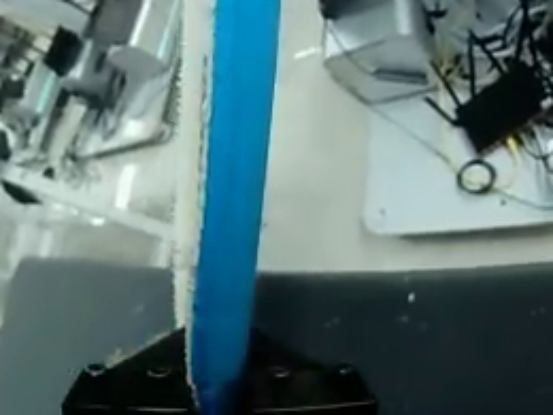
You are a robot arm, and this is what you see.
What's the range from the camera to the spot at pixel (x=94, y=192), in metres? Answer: 2.092 metres
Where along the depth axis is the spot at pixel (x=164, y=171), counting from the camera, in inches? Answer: 68.5 inches
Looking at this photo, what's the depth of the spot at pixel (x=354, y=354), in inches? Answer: 8.9 inches
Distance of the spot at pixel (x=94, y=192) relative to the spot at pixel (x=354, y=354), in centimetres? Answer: 209.2 centimetres
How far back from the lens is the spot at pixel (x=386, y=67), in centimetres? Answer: 90.7 centimetres
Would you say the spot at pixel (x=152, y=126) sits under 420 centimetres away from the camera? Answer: yes
